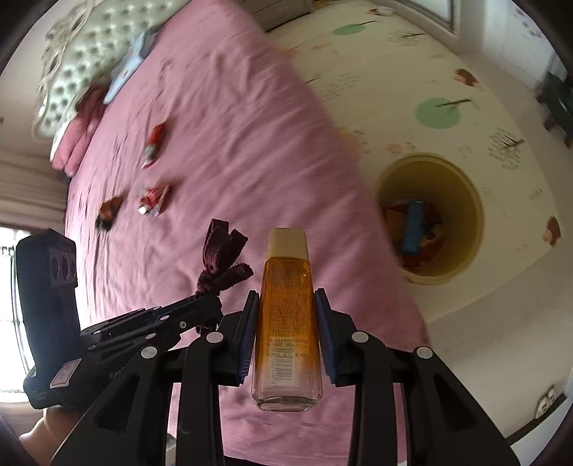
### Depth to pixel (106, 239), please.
About 506 millimeters

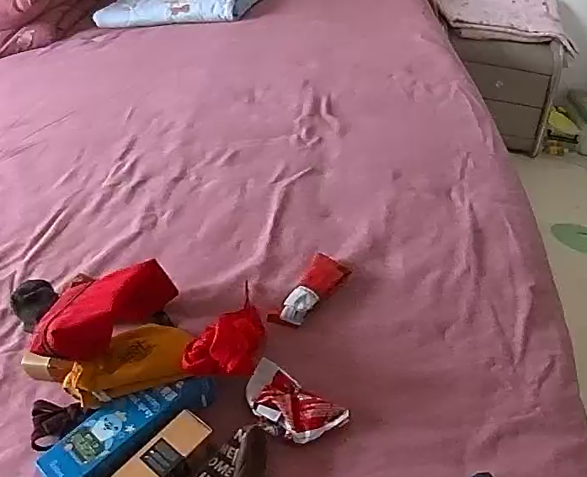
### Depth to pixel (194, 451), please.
About 397 millimeters

